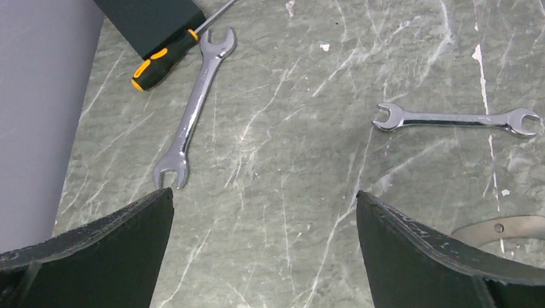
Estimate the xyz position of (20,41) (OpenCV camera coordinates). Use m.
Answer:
(-0.294, -0.132, 0.396)

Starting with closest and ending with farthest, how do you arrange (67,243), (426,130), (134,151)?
(67,243) → (426,130) → (134,151)

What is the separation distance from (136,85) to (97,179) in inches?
5.04

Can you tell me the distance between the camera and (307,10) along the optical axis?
1.458 ft

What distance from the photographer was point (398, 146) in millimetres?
373

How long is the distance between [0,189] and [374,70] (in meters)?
0.446

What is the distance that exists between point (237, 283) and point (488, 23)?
0.419 m

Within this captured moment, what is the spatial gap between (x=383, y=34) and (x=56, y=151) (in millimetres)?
443

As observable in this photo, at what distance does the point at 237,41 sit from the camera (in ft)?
1.468

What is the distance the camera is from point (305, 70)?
41.9cm

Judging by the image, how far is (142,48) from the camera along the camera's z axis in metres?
0.437

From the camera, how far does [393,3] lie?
42.7 cm

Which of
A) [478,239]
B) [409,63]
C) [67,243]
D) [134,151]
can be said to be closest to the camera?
[67,243]

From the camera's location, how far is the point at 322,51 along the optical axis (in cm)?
42.3

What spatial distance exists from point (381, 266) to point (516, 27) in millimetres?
421

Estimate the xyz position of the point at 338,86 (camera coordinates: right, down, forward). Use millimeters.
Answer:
(79, -81, 406)

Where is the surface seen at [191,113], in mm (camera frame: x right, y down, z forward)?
(-100, -51, 423)

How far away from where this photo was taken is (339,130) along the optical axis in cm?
39.0

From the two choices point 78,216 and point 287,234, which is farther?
point 78,216

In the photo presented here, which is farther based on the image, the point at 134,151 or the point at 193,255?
the point at 134,151

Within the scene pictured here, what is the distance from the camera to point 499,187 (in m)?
0.344

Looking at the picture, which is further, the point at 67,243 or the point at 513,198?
the point at 513,198

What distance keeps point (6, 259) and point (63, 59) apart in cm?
46.8
